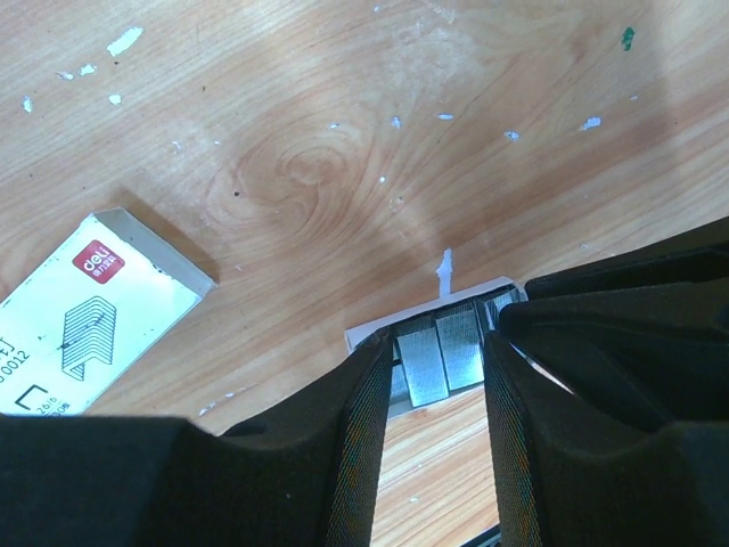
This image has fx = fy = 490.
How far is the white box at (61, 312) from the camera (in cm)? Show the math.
Physical size ~ 3.0 cm
Opposite edges: (28, 278), (120, 373)
Size in pixels = sqrt((120 - 28)**2 + (373 - 278)**2) = 132 px
Depth = focal length * physical size / size in pixels = 490 * 3.0 / 132 = 11.1 cm
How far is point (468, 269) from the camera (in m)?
0.159
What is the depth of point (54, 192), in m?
0.120
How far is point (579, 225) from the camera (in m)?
0.163
